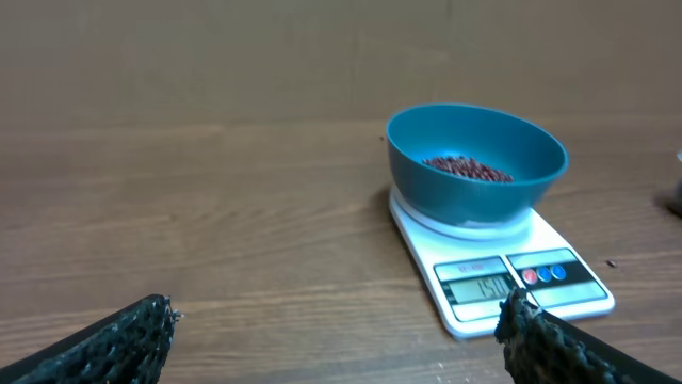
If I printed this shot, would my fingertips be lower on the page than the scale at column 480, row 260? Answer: Yes
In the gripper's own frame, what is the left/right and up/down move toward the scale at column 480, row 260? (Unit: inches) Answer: Right 4.9 inches / down 4.7 inches
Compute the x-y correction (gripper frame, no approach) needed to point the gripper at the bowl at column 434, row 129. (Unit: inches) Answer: Right 4.3 inches / down 1.6 inches
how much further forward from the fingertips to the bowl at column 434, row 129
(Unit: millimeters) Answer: 329 millimeters
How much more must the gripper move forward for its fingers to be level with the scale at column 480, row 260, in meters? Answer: 0.183 meters
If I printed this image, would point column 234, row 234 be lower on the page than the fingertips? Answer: No
